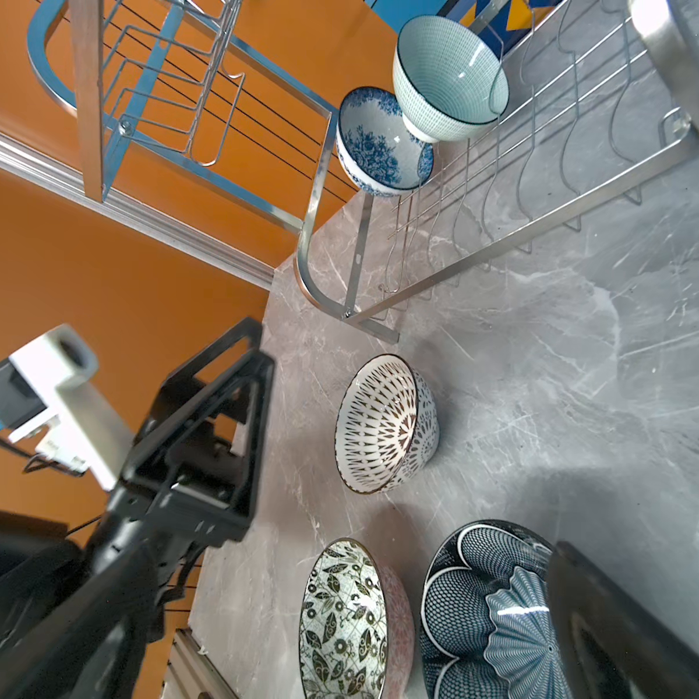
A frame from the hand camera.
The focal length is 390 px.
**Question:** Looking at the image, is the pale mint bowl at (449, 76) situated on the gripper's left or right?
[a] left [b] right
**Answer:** [b] right

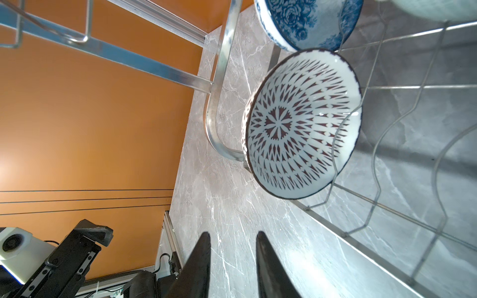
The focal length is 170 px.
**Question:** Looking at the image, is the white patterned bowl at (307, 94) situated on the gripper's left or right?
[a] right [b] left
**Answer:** [a] right

